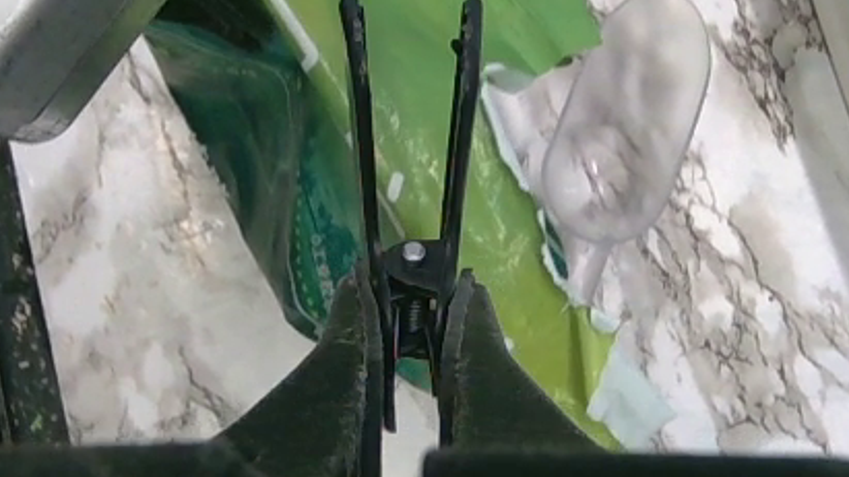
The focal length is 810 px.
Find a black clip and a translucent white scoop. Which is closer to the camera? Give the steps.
Black clip: pixel (410, 273), depth ≈ 13.7 cm
Translucent white scoop: pixel (616, 147), depth ≈ 41.0 cm
Depths: 13.7 < 41.0
Closer: black clip
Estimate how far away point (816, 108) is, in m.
0.416
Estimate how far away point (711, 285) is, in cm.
40.4
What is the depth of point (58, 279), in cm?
39.3
